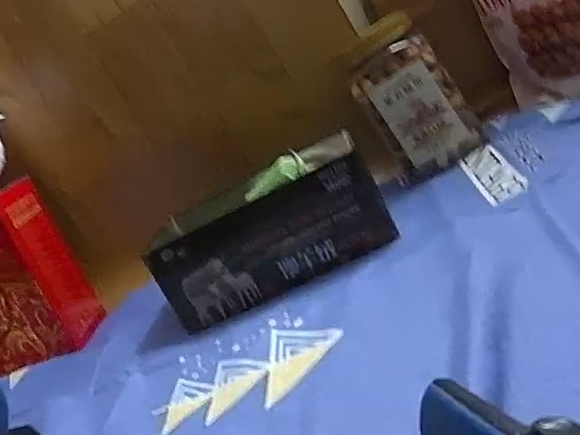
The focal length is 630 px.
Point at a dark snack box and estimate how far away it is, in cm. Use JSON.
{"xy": [314, 213], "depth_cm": 51.0}
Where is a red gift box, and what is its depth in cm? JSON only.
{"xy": [41, 308], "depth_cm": 68.6}
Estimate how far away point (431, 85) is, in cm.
56.9
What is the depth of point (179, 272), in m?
0.543
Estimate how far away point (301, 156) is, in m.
0.618
